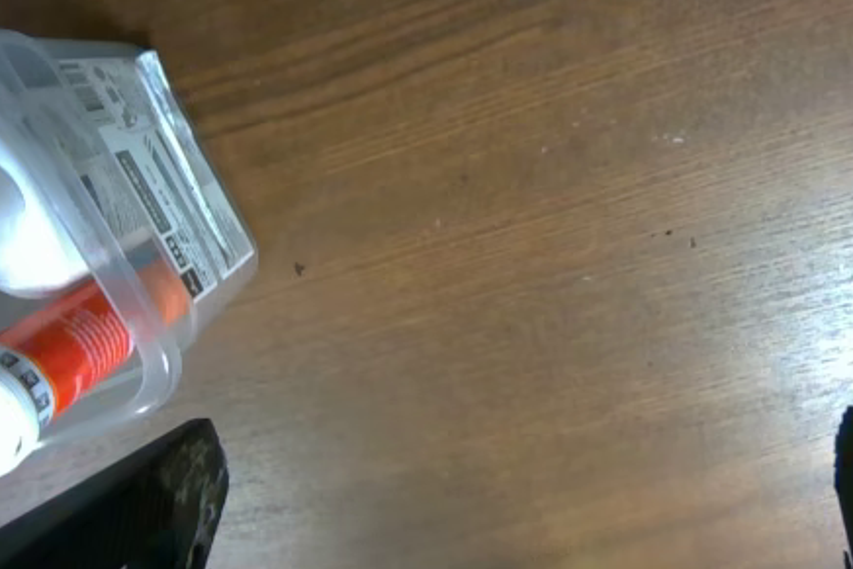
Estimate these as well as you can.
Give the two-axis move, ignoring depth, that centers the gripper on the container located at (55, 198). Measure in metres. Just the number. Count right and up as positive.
(-0.129, +0.003)

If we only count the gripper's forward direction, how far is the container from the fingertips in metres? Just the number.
0.093

